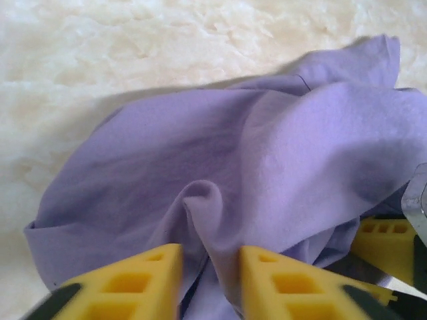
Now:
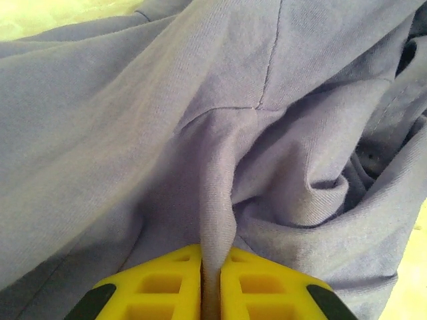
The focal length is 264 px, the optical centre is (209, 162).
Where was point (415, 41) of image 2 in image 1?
out of view
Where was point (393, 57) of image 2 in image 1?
out of view
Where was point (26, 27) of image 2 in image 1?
[227, 72]
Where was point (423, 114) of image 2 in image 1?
out of view
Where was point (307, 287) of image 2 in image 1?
on the gripper
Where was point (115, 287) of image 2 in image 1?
on the gripper
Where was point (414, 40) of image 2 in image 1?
out of view
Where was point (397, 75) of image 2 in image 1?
out of view
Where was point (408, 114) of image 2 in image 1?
out of view
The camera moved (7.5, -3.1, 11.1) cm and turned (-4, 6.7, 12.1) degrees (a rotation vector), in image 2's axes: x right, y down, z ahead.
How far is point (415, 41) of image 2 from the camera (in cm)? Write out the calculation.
In image 1: out of view, so can't triangulate
Depth ≈ 10.2 cm
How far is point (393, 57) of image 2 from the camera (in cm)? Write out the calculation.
In image 1: out of view, so can't triangulate
Depth ≈ 9.8 cm
